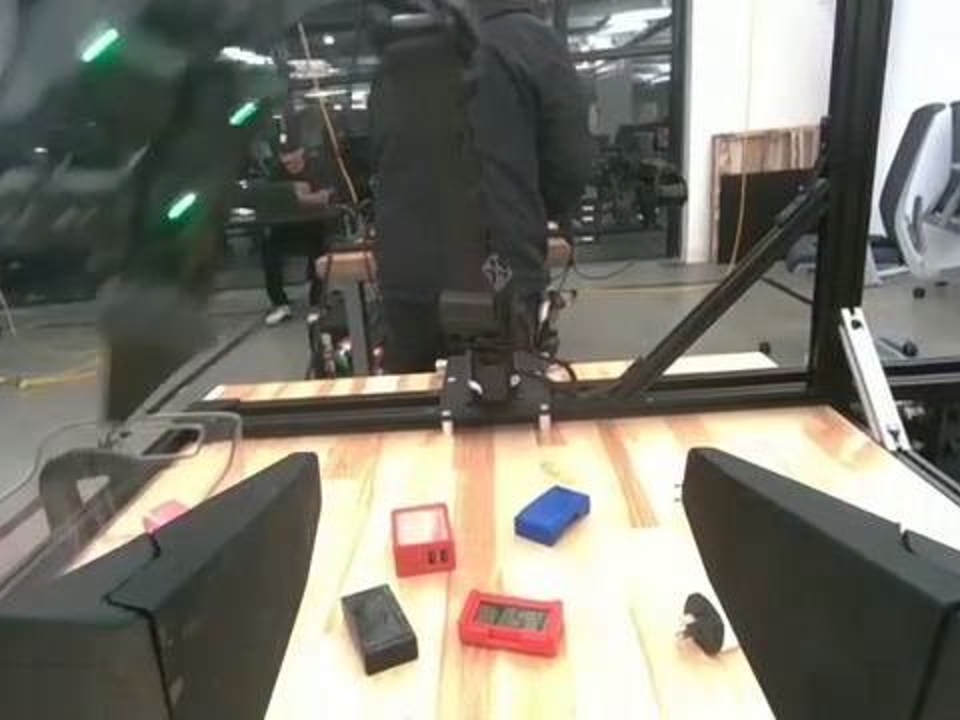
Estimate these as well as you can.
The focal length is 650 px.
(1) Which is farther away in this picture, the digital display at (x=503, y=617) or the blue block at (x=561, y=507)? Answer in a sentence.
Solution: The blue block is the farther one.
(2) Could you tell me the width of the red block at (x=423, y=543) in cm? Tell me briefly.
Solution: 4.7 centimeters wide.
(3) In the actual world, the red block at (x=423, y=543) is how far from the blue block at (x=561, y=507) in cm? Answer in a sentence.
Solution: I get 12.3 centimeters.
